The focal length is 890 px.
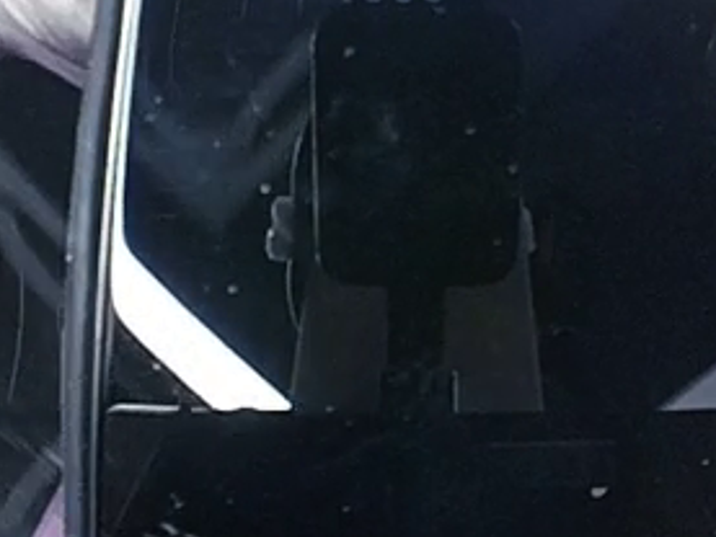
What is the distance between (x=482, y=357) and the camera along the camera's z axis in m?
0.073

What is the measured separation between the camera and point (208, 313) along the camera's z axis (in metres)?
0.074

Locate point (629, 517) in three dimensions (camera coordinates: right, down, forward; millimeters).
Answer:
(24, 23, 75)

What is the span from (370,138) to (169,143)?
17 mm

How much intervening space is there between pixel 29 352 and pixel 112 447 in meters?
0.110

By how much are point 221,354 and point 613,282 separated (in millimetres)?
34

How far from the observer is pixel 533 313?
0.073 metres

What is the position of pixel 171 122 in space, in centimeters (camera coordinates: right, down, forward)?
(-1.5, -1.2, 7.1)

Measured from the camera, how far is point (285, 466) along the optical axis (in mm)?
76

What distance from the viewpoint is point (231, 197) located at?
72 mm

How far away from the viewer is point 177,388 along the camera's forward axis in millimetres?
75

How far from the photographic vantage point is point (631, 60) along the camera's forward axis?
68 millimetres

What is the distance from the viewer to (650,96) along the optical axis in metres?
0.069

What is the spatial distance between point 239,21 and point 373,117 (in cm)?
1.3

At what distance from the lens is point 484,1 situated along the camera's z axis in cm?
6.8

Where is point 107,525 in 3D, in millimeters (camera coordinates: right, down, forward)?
(-23, 24, 77)
